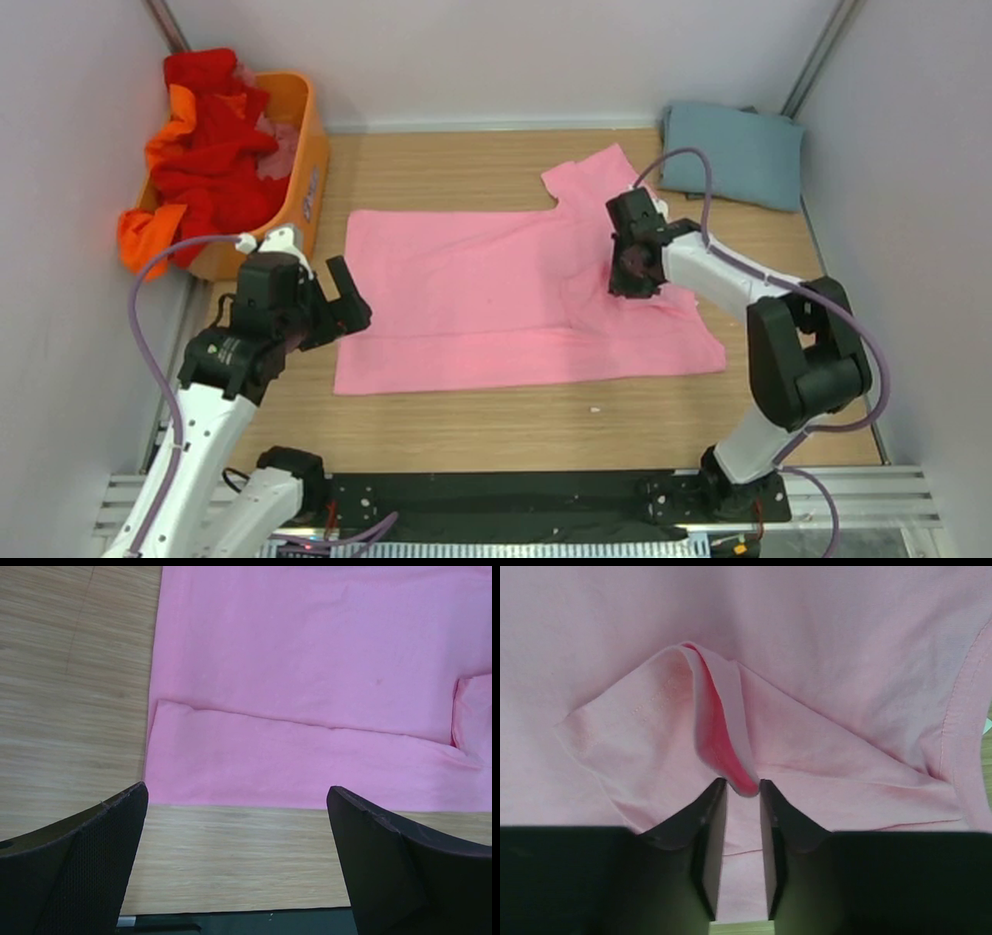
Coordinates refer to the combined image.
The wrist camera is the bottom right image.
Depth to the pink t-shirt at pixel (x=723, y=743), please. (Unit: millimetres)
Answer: Roughly 153mm.
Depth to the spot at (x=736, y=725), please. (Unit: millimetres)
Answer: Roughly 152mm.
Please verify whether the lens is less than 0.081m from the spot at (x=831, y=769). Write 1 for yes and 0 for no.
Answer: 0
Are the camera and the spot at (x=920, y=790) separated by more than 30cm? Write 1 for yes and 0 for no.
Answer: 0
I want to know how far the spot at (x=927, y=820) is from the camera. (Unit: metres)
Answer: Roughly 0.195m.
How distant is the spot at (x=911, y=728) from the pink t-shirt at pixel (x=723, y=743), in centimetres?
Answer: Roughly 10.6cm.
